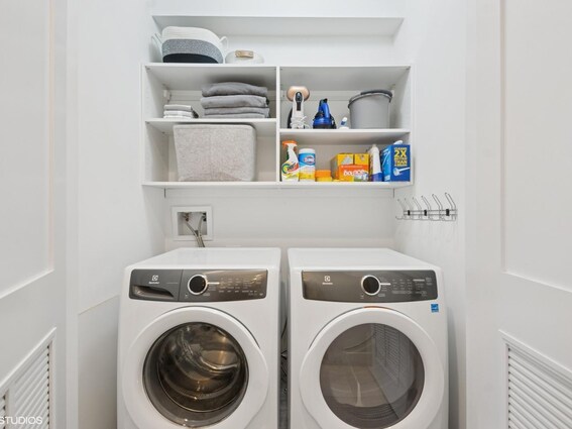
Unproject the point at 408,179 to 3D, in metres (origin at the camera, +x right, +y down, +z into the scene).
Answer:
(0.62, -0.18, 1.45)

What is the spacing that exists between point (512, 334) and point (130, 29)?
1.85m

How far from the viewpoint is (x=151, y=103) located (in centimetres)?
153

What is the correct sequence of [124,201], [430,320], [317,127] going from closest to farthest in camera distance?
1. [430,320]
2. [124,201]
3. [317,127]

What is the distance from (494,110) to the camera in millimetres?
762

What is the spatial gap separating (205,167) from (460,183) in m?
1.13

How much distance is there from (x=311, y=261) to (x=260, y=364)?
0.45 m

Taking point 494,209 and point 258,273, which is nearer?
point 494,209

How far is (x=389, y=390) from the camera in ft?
3.45

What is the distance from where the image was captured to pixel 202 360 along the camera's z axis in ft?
3.76

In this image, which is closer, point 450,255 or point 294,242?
point 450,255

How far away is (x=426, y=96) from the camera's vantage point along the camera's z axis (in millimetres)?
1332

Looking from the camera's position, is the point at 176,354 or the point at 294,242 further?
the point at 294,242

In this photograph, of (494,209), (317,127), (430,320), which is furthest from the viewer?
(317,127)

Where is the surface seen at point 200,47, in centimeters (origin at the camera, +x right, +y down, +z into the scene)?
(-44, -86, 147)

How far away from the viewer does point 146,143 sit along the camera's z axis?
1.49m

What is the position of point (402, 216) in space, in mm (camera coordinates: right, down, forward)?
(664, 12, 1639)

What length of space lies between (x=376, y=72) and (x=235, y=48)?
0.86 m

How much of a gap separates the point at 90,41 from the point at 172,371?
1276mm

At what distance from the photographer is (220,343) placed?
1.14 meters

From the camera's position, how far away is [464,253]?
102 centimetres

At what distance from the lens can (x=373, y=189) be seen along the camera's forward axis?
1768 millimetres

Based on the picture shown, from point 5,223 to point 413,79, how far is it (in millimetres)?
1669
